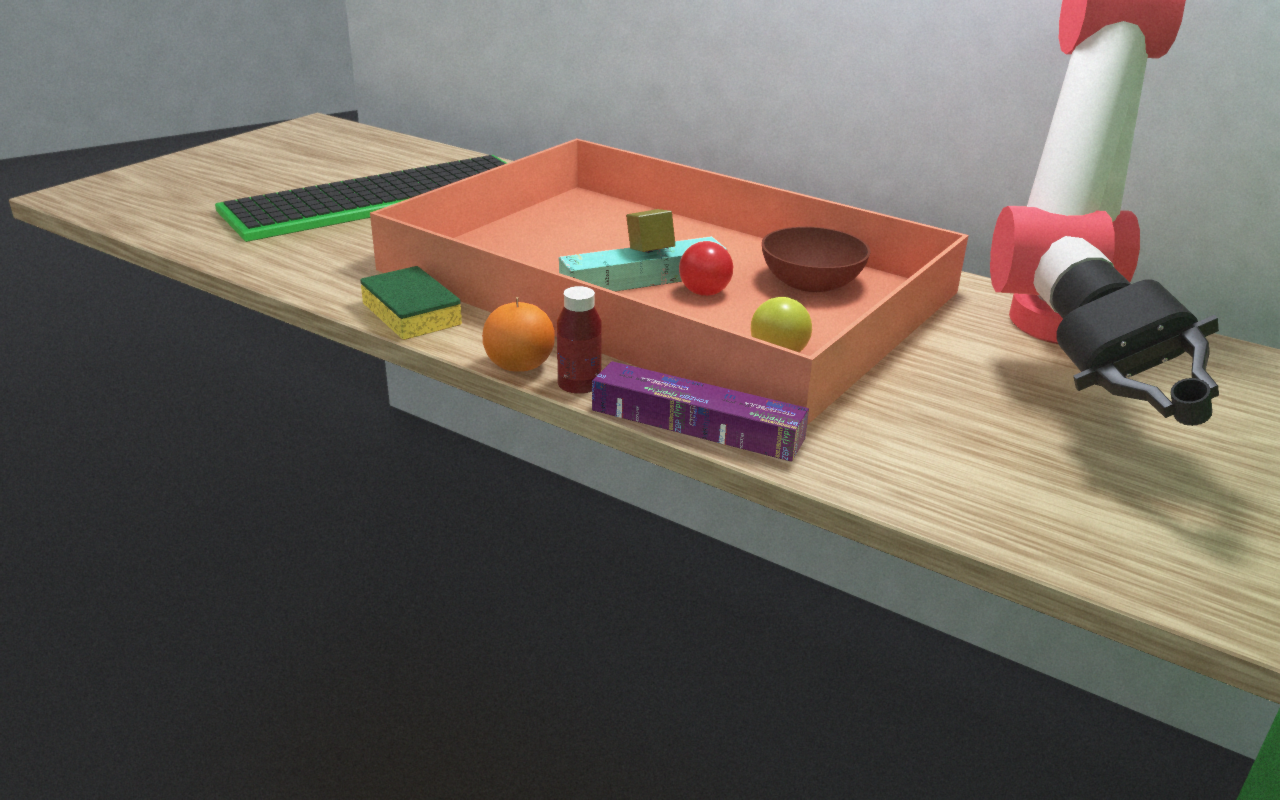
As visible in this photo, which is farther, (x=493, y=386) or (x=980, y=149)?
(x=980, y=149)

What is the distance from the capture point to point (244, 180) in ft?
5.20

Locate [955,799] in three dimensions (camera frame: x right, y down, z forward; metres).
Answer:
(0.437, 0.554, 1.463)

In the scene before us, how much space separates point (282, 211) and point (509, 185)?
310 mm

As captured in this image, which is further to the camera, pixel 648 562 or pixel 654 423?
pixel 648 562

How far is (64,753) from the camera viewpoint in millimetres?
1492

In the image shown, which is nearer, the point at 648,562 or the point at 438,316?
the point at 438,316

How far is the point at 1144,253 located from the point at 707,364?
64.6 centimetres

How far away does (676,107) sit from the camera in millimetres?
1615

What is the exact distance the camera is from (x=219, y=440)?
219.2 centimetres

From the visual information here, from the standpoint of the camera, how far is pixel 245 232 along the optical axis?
1.38 meters

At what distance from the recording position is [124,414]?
2269mm

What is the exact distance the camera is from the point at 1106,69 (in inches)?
42.12

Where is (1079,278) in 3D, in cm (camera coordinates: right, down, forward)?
(41.5, -11.5, 99.6)

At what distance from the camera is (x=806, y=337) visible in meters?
1.11

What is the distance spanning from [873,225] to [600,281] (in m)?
0.36

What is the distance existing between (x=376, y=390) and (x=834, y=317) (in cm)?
142.2
